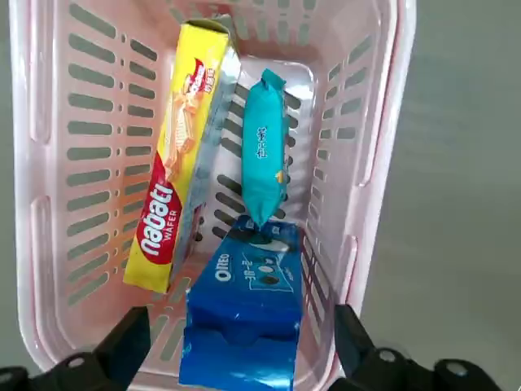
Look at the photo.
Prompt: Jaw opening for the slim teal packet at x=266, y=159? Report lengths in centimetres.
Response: 3.6 cm

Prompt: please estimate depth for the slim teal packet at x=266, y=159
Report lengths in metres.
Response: 0.268 m

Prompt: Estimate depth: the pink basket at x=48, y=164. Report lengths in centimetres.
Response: 18.2 cm

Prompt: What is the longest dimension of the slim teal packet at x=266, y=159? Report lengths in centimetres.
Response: 13.1 cm

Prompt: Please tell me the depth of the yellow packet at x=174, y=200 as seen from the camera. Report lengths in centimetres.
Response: 22.7 cm

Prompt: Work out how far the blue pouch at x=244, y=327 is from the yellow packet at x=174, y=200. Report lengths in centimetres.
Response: 10.9 cm

